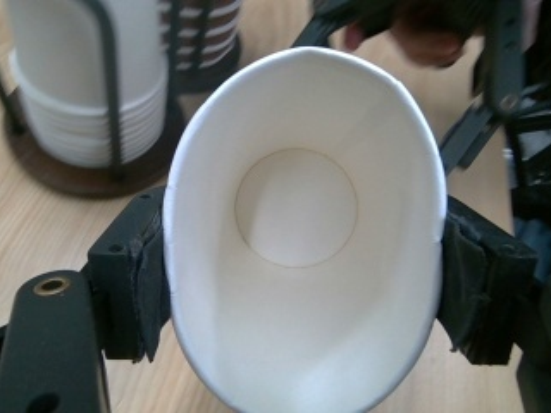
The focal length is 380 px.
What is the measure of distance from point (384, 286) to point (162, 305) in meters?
0.059

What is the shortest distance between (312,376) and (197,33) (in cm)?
22.2

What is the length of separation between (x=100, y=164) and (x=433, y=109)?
28.6 centimetres

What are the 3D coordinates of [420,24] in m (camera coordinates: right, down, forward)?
(0.073, -0.091, 0.191)

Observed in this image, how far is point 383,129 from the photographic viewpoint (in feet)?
0.318

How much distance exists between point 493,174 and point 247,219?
0.844 ft

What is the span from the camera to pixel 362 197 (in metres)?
0.139

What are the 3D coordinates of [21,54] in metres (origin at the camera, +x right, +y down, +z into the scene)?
(-0.114, -0.068, 0.160)

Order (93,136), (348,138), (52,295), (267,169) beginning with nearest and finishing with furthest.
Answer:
1. (52,295)
2. (348,138)
3. (267,169)
4. (93,136)

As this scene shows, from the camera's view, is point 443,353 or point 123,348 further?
point 443,353

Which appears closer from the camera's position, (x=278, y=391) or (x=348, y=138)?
(x=278, y=391)

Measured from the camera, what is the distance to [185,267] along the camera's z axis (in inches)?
3.48

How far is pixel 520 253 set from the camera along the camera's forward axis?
0.237 ft

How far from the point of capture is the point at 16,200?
0.652 ft

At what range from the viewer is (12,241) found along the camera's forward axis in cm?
18.8

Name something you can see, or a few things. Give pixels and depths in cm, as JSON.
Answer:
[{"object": "cup", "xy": [300, 233], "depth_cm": 15.9}]

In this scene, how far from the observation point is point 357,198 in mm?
147

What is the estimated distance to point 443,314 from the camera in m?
0.088
